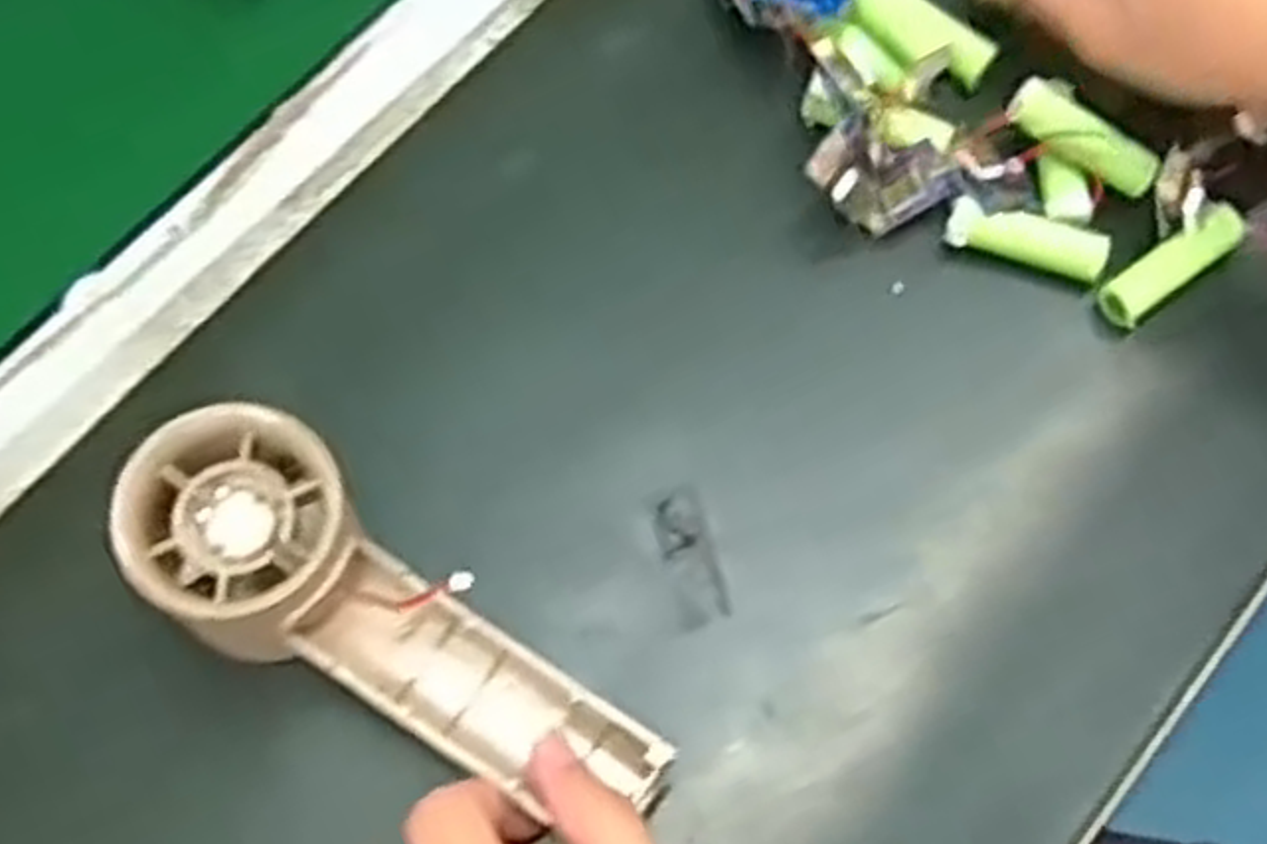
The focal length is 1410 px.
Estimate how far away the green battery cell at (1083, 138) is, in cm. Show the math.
Edge pixels: (1016, 90), (1150, 192)
True span ~ 5.3 cm
Apparent span = sqrt((1150 - 1016)**2 + (192 - 90)**2) = 168 px
Depth = focal length * true span / apparent span = 1410 * 5.3 / 168 = 44.5 cm
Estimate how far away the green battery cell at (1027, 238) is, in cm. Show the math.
Edge pixels: (947, 218), (1108, 265)
True span ~ 5.3 cm
Apparent span = sqrt((1108 - 947)**2 + (265 - 218)**2) = 168 px
Depth = focal length * true span / apparent span = 1410 * 5.3 / 168 = 44.5 cm
